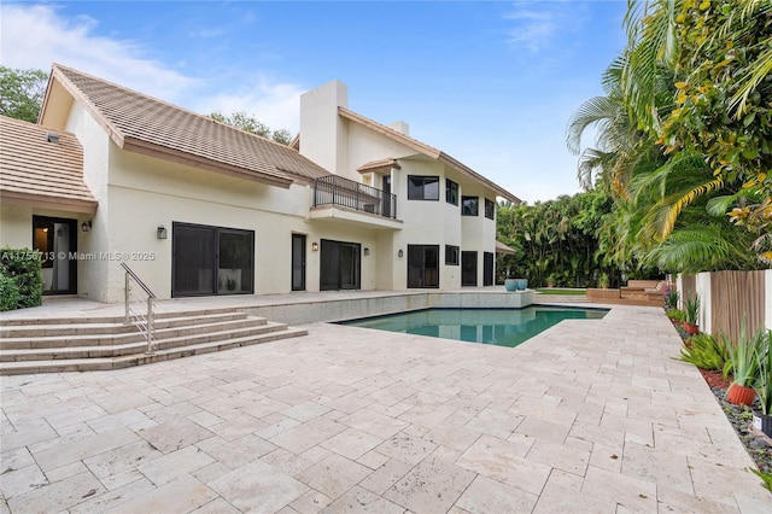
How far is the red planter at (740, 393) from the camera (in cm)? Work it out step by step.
Endpoints: (726, 392), (754, 399)
Physical span ≈ 34.0 cm
Span in the image = √((754 − 726)² + (399 − 392)²) = 29 px
Focal length ≈ 370 px
Distance from the camera = focal length × physical span / span in the image = 370 × 34.0 / 29 = 433.8 cm
